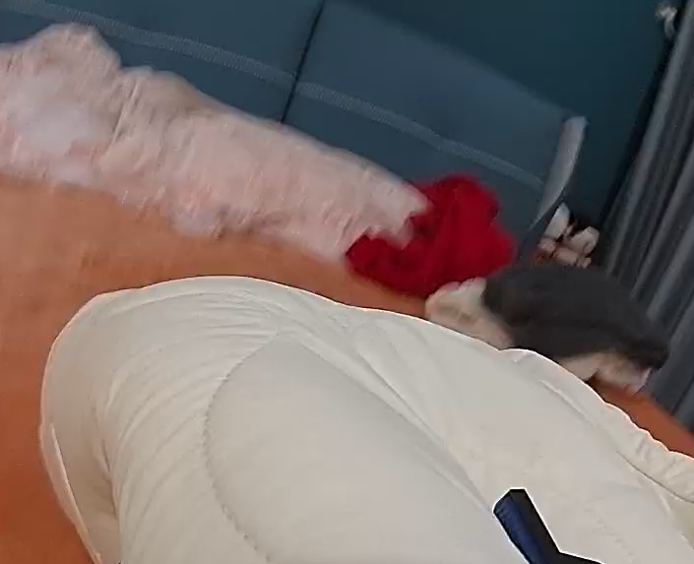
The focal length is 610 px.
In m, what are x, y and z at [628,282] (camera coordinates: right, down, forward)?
(1.040, -0.019, 2.096)

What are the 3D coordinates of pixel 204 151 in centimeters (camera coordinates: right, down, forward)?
(-30.1, -28.3, 126.0)

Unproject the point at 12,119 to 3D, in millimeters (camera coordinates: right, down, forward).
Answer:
(-675, -351, 1084)

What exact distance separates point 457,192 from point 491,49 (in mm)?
655

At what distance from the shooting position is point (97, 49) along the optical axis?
131.3 cm

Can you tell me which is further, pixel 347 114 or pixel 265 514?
pixel 347 114

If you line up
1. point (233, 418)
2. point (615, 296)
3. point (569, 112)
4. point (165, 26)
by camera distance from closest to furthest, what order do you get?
point (233, 418) < point (615, 296) < point (165, 26) < point (569, 112)

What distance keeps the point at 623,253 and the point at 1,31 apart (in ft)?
7.149

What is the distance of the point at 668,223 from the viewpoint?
1929 millimetres

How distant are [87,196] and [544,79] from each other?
1563mm

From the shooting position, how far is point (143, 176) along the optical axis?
1.153 metres

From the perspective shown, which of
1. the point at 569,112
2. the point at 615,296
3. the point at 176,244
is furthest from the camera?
the point at 569,112

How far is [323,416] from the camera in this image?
105 millimetres

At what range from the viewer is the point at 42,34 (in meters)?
1.273

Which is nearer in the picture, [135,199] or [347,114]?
[135,199]

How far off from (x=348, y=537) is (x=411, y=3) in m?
1.906

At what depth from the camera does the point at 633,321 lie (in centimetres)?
118.2

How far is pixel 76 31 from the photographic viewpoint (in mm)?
1314

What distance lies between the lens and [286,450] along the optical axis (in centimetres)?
9.5

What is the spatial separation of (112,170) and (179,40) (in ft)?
1.879

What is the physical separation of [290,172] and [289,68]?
1.573ft

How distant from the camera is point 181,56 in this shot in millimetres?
1524

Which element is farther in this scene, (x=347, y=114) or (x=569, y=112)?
(x=569, y=112)
